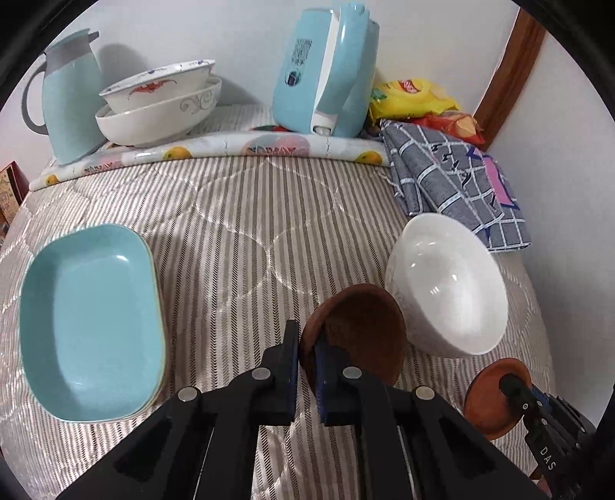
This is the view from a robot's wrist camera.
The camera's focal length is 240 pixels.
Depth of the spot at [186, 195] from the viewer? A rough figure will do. ~22 cm.
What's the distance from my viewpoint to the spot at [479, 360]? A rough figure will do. ~18 cm.
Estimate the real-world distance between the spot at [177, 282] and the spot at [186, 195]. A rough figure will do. ~10 cm.
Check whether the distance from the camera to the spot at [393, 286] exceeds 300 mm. No.
